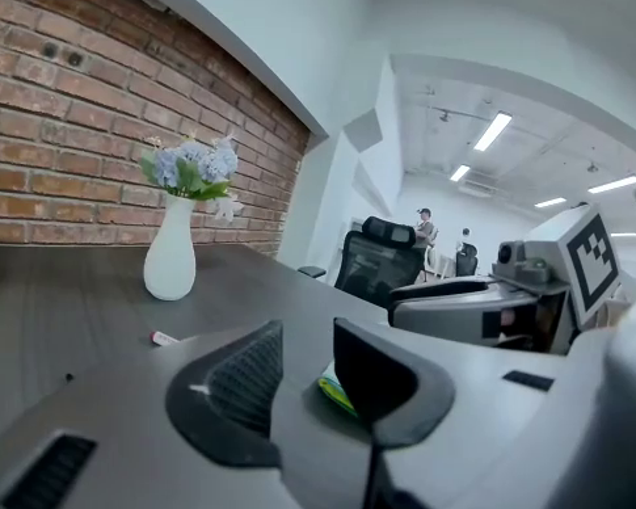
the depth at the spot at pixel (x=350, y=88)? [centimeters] 89.6 cm.
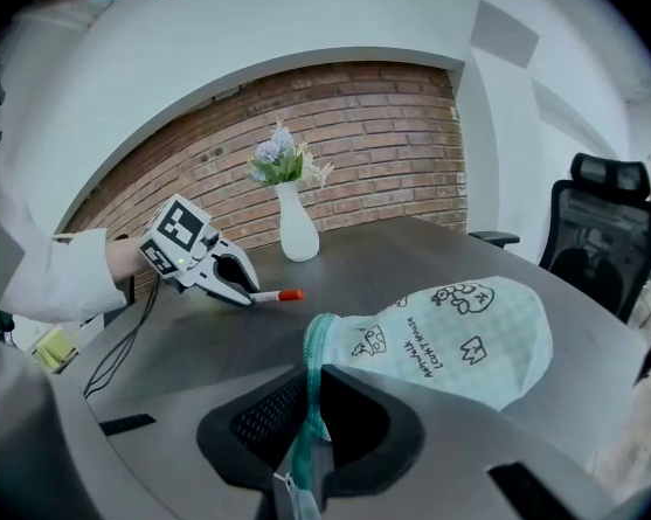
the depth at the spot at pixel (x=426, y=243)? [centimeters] 41.7 cm.
